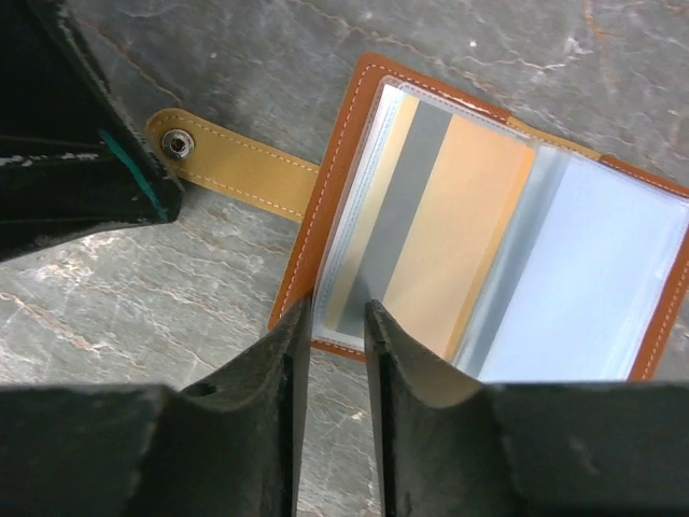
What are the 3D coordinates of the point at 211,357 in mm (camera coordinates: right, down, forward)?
(-50, 37, 159)

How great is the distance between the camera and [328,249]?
0.155m

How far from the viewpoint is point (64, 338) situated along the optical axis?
152 mm

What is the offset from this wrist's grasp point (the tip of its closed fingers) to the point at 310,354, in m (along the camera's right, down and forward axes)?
(-0.010, 0.019, 0.014)

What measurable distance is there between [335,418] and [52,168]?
129mm

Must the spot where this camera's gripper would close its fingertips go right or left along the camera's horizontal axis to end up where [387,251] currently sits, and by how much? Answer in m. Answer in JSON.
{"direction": "right", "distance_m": 0.019}

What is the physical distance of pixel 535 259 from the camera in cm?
16.2

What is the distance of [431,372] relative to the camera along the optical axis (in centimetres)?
8.5

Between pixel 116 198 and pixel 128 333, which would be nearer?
pixel 116 198

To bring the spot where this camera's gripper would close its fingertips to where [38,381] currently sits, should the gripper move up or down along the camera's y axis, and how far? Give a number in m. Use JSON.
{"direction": "down", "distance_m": 0.027}

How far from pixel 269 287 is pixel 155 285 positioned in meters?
0.041

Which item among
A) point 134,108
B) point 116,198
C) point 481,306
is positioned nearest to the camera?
point 116,198

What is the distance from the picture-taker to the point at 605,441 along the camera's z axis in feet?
0.103

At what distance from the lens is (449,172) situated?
15.5cm

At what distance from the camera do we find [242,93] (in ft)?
0.477

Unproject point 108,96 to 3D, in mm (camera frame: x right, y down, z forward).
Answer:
(-54, -37, 96)

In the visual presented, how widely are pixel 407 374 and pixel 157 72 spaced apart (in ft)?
0.420

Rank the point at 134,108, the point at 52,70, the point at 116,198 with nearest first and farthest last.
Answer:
1. the point at 52,70
2. the point at 116,198
3. the point at 134,108

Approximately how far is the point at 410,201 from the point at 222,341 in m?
0.088

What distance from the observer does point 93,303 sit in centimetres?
15.1

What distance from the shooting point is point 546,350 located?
170 mm

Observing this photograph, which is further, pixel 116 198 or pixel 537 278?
pixel 537 278

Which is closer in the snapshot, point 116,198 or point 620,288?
point 116,198

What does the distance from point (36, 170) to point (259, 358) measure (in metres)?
0.066

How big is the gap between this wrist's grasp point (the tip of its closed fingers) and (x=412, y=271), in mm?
33

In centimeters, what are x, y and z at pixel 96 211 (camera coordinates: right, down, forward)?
(-6.7, -1.3, 11.4)
